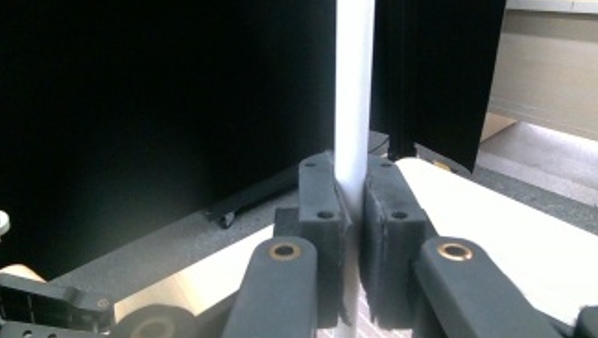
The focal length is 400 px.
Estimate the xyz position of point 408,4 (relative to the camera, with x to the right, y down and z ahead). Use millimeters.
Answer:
(389, -581, 1392)

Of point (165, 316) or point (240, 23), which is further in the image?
point (240, 23)

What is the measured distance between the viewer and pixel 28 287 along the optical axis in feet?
0.623

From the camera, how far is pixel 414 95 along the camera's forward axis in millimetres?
1562

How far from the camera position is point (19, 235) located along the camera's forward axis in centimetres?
110.7

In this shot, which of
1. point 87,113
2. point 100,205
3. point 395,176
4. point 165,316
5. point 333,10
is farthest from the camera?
point 333,10

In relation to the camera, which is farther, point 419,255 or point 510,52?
point 510,52

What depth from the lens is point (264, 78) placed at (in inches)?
55.02

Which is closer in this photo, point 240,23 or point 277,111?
point 240,23

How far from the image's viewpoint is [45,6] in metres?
0.939

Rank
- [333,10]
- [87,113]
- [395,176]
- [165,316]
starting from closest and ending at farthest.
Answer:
[165,316], [395,176], [87,113], [333,10]

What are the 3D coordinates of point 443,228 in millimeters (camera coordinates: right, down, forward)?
(179, 73, 492)

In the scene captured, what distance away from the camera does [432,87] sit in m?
1.467

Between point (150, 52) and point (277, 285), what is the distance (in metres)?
1.190

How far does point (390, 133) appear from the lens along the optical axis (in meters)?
1.725

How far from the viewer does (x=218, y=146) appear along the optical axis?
1.388 metres

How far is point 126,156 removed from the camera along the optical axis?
1201mm

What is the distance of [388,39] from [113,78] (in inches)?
38.96

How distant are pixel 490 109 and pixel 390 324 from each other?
1818 mm

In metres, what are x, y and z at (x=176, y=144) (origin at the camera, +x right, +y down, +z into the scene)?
(-0.390, -0.077, 1.288)

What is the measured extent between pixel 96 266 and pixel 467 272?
1523 mm

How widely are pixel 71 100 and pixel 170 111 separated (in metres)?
0.272

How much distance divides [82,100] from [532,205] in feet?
5.112
